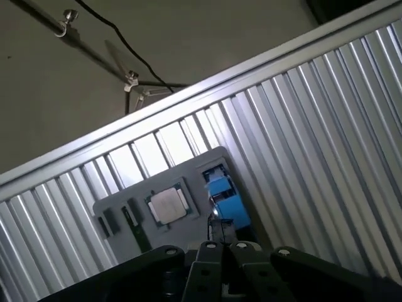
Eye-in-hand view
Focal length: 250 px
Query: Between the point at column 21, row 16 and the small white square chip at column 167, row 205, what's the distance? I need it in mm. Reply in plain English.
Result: Taking depth into account, the point at column 21, row 16 and the small white square chip at column 167, row 205 are 1331 mm apart.
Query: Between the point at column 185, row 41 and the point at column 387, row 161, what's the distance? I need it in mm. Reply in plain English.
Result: Taking depth into account, the point at column 185, row 41 and the point at column 387, row 161 are 992 mm apart.
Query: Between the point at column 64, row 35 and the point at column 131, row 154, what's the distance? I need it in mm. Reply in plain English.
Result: Taking depth into account, the point at column 64, row 35 and the point at column 131, row 154 are 259 mm apart.
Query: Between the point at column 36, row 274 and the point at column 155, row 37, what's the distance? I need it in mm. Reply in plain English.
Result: Taking depth into account, the point at column 36, row 274 and the point at column 155, row 37 are 1042 mm apart.
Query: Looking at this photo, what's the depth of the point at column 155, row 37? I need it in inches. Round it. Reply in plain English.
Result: The point at column 155, row 37 has a depth from the camera of 44 in.
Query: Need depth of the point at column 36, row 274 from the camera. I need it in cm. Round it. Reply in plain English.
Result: The point at column 36, row 274 has a depth from the camera of 36 cm.
